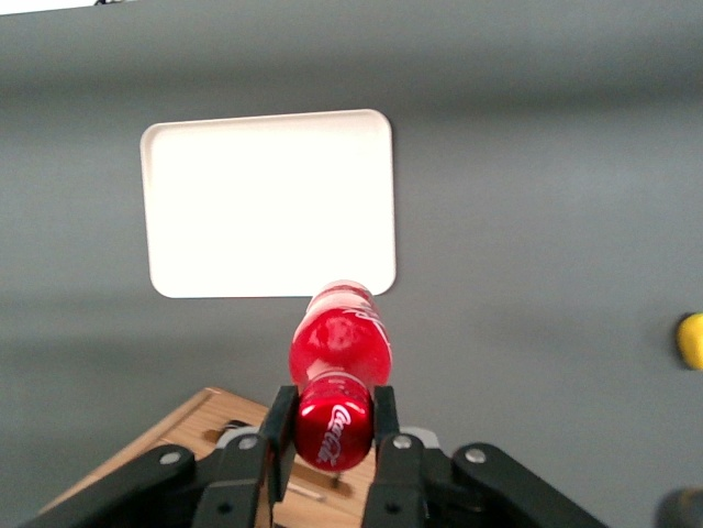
How far into the scene is the cream tray seen at (269, 202), counting from the camera?
about 630 millimeters
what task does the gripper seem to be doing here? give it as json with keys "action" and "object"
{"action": "holding or moving", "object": "red bottle"}
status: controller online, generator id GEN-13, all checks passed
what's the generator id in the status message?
it's GEN-13
For this photo, is the surface at (312, 265) or the bottle seen at (342, 347) closer to the camera?
the bottle seen at (342, 347)
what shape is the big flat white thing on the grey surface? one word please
rectangle
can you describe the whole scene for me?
a black gripper is holding a red coca-cola bottle over a grey surface, with a pale rounded tray just beyond it. there's a wooden object partly hidden under the gripper and a bit of something yellow at the right edge.
